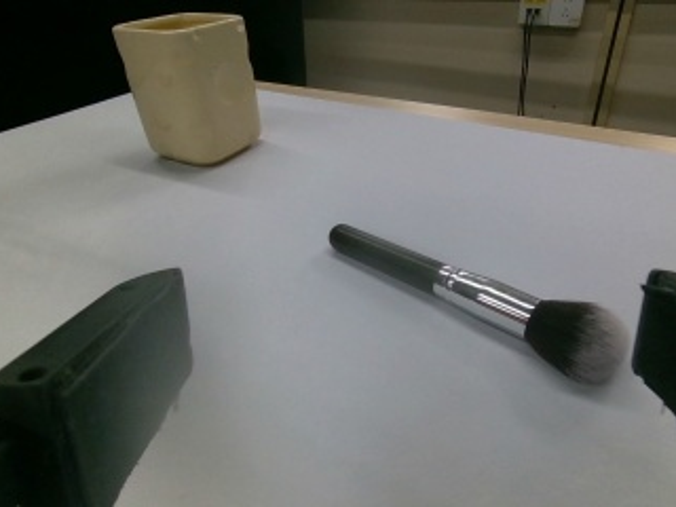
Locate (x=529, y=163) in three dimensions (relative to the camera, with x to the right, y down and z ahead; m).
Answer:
(0.154, -0.072, 0.359)

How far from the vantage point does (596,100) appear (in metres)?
1.305

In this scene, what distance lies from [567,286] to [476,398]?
0.302 feet

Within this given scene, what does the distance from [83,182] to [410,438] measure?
350 millimetres

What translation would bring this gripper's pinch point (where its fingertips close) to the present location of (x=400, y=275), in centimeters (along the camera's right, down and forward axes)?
(1.7, 0.5, 13.2)

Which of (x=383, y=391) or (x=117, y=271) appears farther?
(x=117, y=271)

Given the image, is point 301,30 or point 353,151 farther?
point 301,30

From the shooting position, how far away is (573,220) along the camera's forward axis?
0.932ft

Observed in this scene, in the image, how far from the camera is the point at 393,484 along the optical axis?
0.159 metres

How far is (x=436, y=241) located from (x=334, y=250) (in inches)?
2.45

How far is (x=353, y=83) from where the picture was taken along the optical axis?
1.713 metres

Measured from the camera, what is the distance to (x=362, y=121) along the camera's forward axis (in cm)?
46.9

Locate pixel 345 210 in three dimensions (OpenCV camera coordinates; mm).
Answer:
(6, -30, 321)

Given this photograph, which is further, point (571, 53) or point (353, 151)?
point (571, 53)

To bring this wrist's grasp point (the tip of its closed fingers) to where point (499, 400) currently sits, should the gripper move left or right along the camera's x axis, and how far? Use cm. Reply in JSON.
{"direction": "right", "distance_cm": 4.9}

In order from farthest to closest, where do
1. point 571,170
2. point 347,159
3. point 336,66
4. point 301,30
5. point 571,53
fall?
1. point 336,66
2. point 301,30
3. point 571,53
4. point 347,159
5. point 571,170

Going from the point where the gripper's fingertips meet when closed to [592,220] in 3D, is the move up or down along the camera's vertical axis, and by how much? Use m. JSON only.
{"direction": "up", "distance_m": 0.027}

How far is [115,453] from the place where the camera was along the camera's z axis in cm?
6.6

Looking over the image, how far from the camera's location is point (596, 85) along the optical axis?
1.286 meters

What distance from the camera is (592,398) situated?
0.177 metres

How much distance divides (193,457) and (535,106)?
150.0 centimetres

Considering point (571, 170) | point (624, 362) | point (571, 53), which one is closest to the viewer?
point (624, 362)

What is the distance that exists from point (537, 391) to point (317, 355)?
9.6 cm

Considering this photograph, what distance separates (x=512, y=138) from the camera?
0.406 meters

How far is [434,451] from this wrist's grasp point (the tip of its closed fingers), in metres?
0.089

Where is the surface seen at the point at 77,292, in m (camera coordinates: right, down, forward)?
(-0.147, 0.022, 0.270)

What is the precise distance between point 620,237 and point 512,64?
129.8 cm
